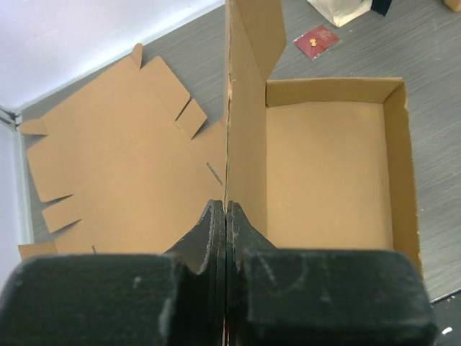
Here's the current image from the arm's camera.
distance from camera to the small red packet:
559 millimetres
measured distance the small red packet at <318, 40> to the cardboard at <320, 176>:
306 millimetres
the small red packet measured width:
71 millimetres
